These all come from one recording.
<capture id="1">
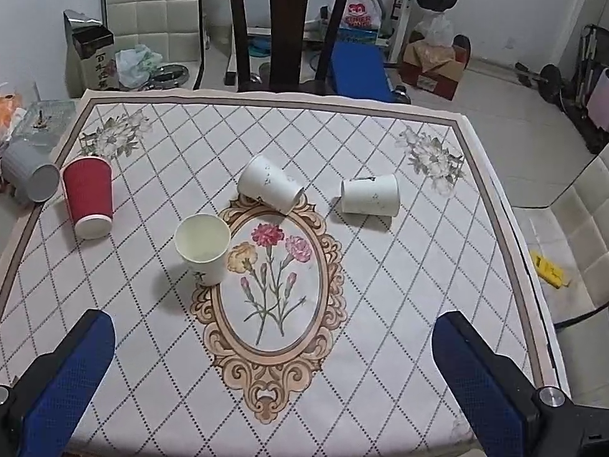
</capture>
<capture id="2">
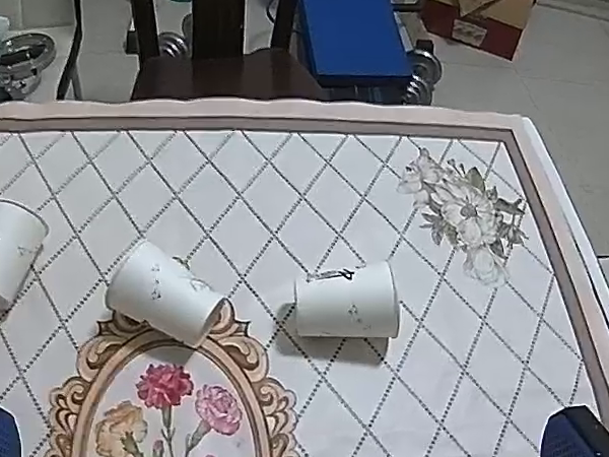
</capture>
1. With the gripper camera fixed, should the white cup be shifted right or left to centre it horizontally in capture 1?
right
